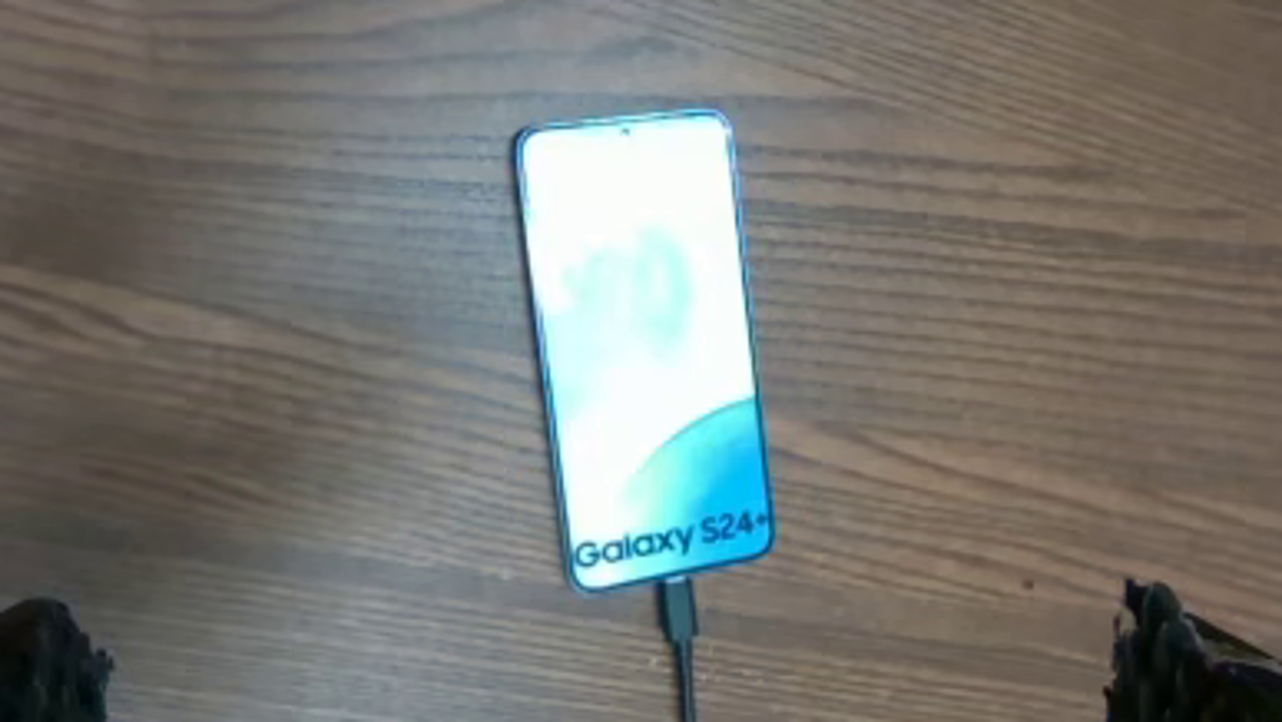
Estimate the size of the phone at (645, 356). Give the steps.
Actual span ≈ 15.5 cm
Edges: (621, 120), (669, 574)
Span in the image = √((669 − 621)² + (574 − 120)²) = 457 px
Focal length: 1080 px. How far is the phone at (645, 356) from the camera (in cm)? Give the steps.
Distance from the camera = focal length × actual span ÷ span in the image = 1080 × 15.5 ÷ 457 = 36.6 cm
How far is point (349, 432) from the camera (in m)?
0.347
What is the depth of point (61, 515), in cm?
32.4
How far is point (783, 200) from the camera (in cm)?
38.6
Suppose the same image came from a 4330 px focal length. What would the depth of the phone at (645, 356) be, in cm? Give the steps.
Distance from the camera = focal length × actual span ÷ span in the image = 4330 × 15.5 ÷ 457 = 146.9 cm
